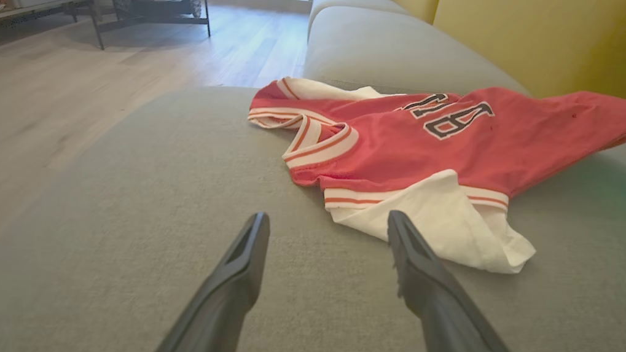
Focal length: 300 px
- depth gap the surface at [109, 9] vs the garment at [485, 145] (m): 1.98
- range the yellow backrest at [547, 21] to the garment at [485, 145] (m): 0.69
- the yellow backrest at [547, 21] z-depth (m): 0.70
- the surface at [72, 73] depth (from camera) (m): 1.38
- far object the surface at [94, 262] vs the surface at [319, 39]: surface at [319, 39]
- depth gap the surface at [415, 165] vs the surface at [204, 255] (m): 0.06
